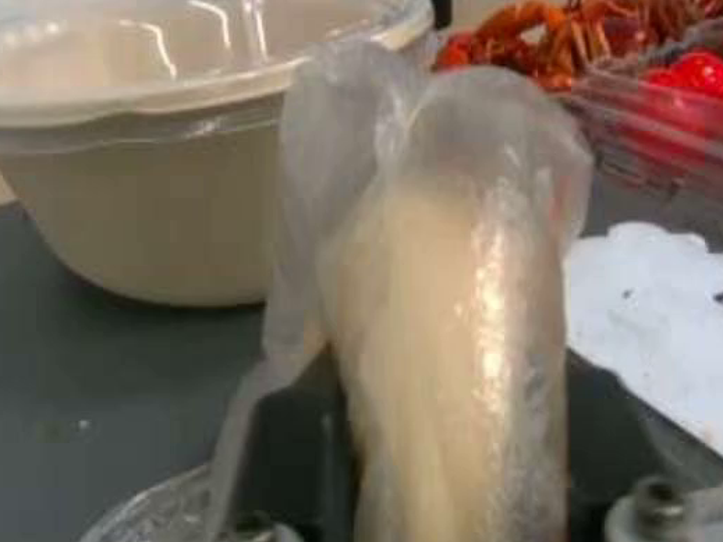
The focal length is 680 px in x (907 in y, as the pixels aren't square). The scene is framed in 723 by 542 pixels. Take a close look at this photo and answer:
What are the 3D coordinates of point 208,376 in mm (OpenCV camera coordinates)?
(-44, 23, 195)

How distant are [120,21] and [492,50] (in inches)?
6.54

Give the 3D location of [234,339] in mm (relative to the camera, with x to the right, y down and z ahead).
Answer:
(-39, 16, 208)

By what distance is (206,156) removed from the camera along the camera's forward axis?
0.561 feet

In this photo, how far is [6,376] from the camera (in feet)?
0.696

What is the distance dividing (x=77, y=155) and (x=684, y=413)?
0.153 metres

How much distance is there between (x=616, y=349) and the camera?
16.4 centimetres

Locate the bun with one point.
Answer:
(449, 376)

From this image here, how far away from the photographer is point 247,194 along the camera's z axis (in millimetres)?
182

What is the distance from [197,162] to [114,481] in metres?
0.063

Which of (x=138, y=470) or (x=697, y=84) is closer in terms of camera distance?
(x=138, y=470)

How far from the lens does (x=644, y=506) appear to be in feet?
0.267

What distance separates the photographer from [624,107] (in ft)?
0.791

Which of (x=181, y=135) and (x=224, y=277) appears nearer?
(x=181, y=135)

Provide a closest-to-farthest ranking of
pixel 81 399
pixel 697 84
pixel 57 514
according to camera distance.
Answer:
pixel 57 514, pixel 81 399, pixel 697 84

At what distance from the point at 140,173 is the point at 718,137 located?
17.5 centimetres

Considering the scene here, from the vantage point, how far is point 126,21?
28.0cm

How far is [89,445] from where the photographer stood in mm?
177
